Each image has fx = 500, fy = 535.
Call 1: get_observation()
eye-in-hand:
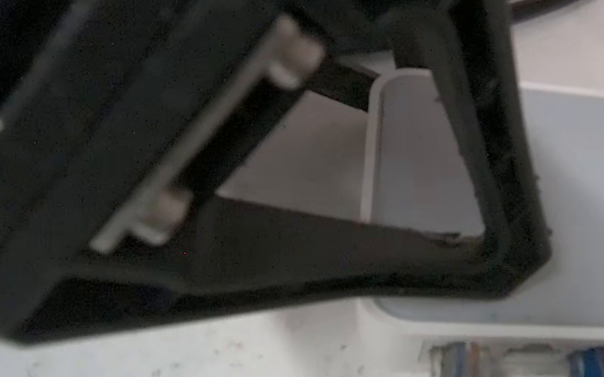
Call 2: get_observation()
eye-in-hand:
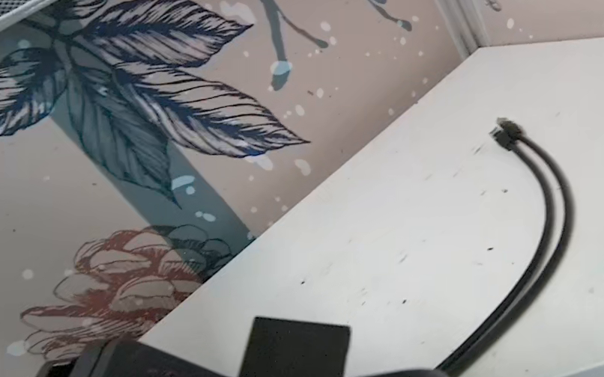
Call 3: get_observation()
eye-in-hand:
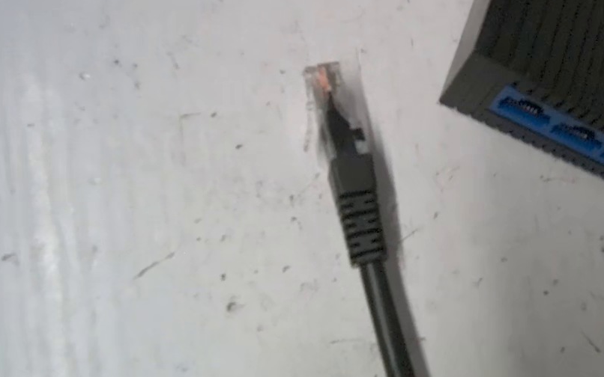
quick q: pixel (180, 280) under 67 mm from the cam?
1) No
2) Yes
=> 1)
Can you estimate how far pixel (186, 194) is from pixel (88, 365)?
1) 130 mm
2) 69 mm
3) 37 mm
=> 3)
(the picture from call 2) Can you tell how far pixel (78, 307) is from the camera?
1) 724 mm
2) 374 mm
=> 1)
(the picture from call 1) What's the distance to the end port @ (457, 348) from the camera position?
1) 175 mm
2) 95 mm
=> 2)
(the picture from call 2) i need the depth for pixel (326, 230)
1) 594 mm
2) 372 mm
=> 1)
